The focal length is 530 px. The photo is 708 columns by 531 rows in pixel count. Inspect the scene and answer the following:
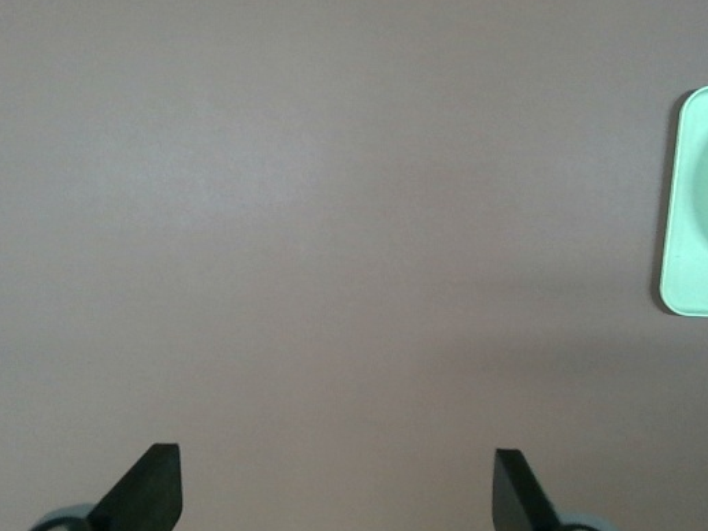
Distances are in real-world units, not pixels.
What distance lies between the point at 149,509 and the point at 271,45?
58.7 cm

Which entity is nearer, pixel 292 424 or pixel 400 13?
pixel 400 13

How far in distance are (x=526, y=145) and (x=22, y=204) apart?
0.612m

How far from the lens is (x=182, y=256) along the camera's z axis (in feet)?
2.143

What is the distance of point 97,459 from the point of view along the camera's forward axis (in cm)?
68.3

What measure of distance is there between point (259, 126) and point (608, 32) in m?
0.418

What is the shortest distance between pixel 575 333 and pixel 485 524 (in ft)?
0.887

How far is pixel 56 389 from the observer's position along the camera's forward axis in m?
0.678

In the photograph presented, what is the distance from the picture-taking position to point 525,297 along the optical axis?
2.077 ft

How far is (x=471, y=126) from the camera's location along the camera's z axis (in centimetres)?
61.9

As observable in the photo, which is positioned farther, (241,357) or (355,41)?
(241,357)

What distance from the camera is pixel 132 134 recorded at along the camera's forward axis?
64.3 cm

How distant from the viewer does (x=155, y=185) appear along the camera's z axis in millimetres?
647

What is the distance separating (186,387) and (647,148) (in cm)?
62.7

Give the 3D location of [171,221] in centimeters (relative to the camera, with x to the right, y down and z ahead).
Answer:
(-22.0, -5.3, 65.0)

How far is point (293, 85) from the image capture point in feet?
2.058

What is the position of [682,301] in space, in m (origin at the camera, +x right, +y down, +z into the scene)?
(0.392, 0.044, 0.616)

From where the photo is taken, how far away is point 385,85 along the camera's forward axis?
0.621 m

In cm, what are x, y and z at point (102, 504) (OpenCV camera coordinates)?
(-5.6, 5.4, 11.9)

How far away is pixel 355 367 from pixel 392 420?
82 millimetres
